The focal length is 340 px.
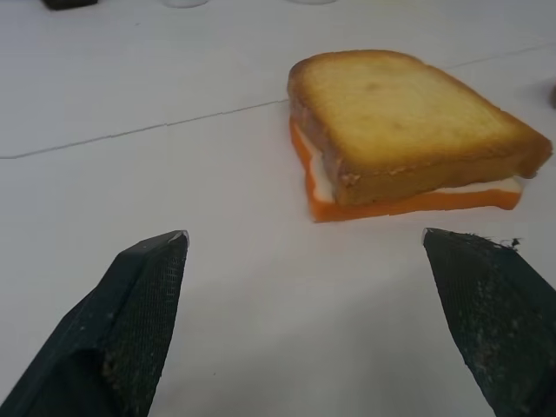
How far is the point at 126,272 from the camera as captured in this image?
2.75 inches

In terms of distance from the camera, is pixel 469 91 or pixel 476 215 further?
pixel 469 91

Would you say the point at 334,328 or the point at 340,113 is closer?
the point at 334,328

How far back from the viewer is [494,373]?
0.229 ft

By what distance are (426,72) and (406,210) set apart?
0.352 ft

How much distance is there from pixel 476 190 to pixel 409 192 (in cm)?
3.6

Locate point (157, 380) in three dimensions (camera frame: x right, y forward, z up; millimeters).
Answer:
(-27, 76, -38)

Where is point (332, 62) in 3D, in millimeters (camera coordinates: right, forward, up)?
(36, 226, 98)

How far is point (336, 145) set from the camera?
161 millimetres

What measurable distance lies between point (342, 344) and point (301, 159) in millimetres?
109

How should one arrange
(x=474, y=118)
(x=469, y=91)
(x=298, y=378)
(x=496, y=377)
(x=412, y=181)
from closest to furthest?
(x=496, y=377), (x=298, y=378), (x=412, y=181), (x=474, y=118), (x=469, y=91)

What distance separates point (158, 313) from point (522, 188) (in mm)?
186

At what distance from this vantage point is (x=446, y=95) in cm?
19.8

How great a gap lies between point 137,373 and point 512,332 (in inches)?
2.87

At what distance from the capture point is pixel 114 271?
0.071m

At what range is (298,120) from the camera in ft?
0.649

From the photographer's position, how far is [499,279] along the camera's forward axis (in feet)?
0.225

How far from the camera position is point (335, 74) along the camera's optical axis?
214 mm

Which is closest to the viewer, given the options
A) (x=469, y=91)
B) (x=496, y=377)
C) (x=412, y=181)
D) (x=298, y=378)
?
(x=496, y=377)

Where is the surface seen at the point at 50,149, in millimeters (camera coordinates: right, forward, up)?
(-142, 213, 39)

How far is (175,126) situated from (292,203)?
107 mm

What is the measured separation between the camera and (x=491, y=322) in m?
0.071

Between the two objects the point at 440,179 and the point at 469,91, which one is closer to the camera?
the point at 440,179
